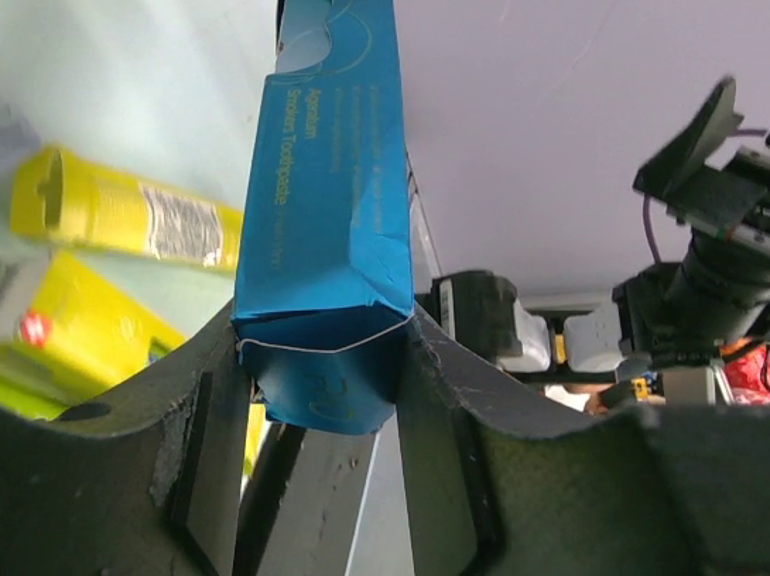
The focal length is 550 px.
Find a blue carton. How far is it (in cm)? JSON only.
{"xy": [322, 297], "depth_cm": 11.5}
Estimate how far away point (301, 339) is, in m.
0.12
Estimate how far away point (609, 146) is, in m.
0.69
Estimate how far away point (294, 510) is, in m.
0.38
